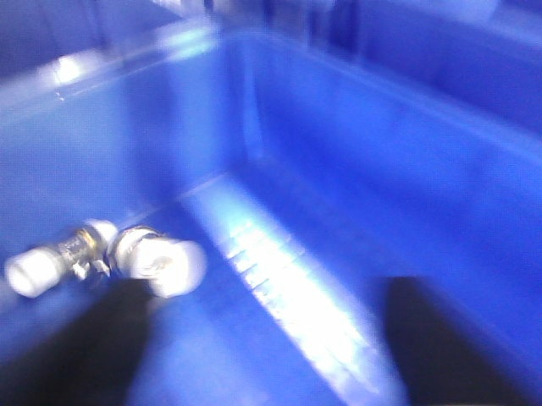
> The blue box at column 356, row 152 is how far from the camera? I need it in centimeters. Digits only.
38
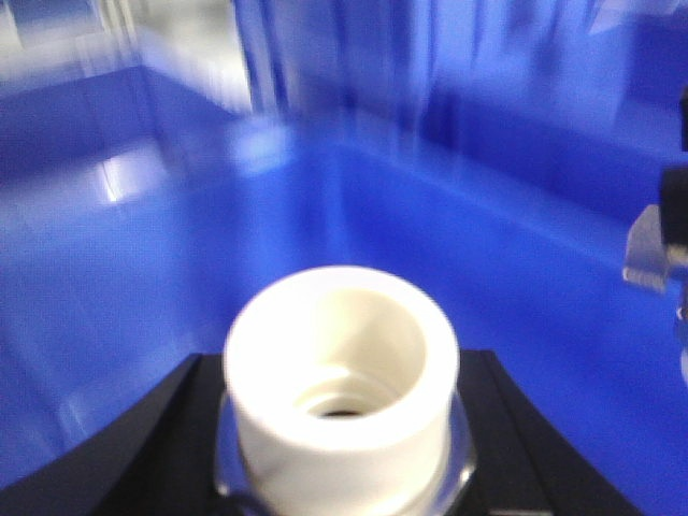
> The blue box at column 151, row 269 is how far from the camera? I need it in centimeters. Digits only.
40
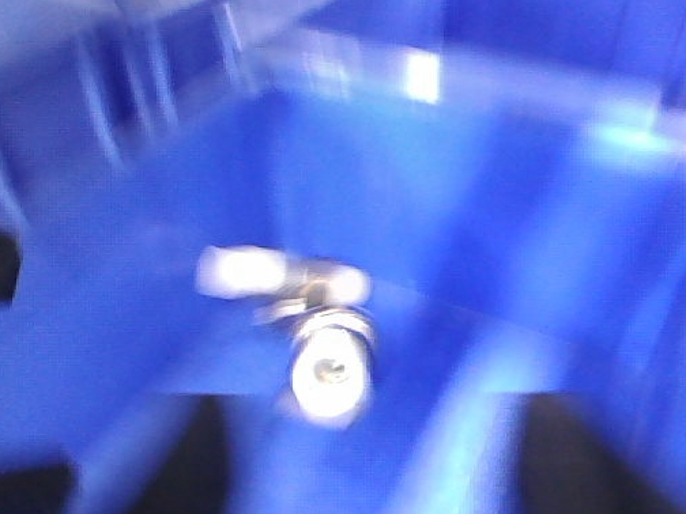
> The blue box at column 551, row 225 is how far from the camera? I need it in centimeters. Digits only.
44
